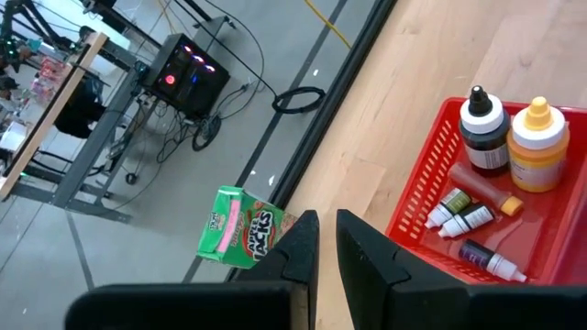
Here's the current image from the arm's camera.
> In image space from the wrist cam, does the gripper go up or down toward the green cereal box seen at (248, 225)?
Down.
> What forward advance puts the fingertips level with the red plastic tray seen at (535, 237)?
Roughly 113mm.
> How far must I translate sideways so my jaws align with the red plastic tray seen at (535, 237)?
188mm right.
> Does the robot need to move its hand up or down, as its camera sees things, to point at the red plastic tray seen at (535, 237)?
Down.
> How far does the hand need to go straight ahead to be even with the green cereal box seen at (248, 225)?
Roughly 173mm.
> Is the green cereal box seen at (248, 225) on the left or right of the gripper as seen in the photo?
Left.
